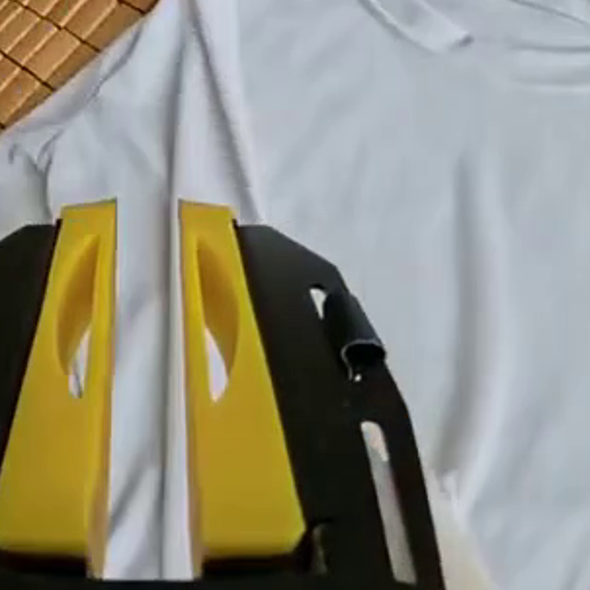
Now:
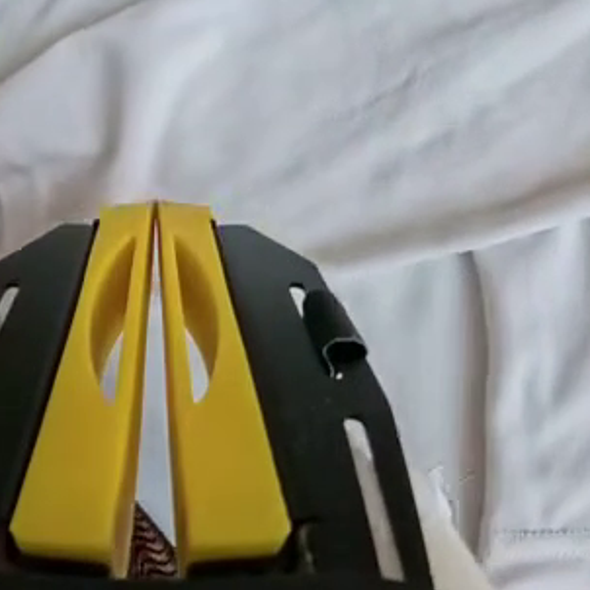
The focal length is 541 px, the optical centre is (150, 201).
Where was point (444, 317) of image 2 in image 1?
out of view
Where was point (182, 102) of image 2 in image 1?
out of view
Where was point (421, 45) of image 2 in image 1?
hidden
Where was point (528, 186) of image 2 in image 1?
out of view
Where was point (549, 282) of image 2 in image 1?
out of view
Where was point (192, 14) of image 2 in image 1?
out of view
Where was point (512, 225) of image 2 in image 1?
out of view
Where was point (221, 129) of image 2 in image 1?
out of view
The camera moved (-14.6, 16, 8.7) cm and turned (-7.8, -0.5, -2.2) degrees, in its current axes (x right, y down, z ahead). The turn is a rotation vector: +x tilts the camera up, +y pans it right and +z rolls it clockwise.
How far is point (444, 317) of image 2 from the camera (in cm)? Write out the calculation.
In image 1: out of view, so can't triangulate
Estimated depth ~ 13.7 cm
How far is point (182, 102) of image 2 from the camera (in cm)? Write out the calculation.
In image 1: out of view, so can't triangulate
Estimated depth ~ 17.7 cm
